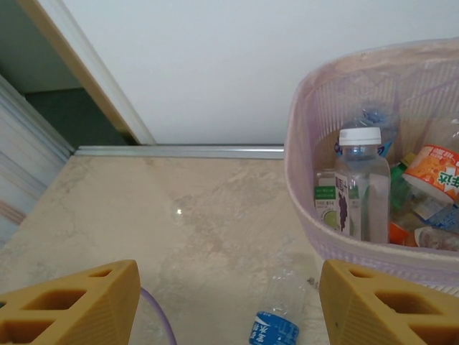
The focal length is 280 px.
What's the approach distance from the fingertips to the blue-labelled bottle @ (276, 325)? Approx. 18.5 cm.
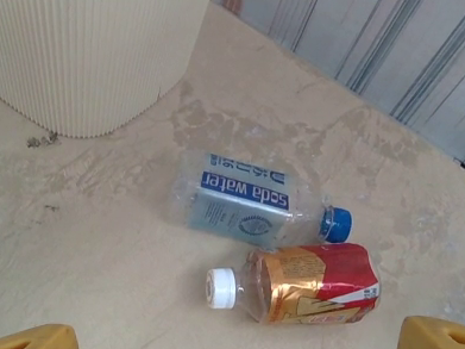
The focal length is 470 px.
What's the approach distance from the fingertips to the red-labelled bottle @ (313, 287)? Approx. 20.4 cm.
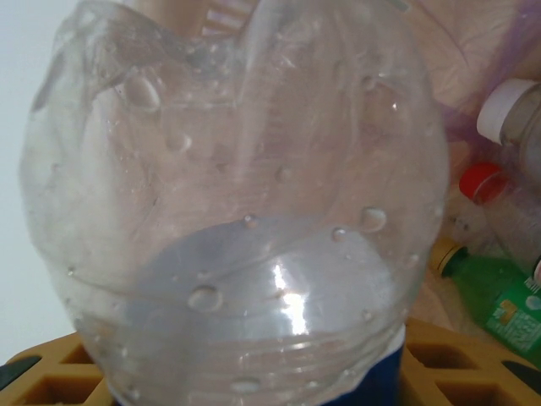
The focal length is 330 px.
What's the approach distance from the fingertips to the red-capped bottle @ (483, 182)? Approx. 17.1 cm.
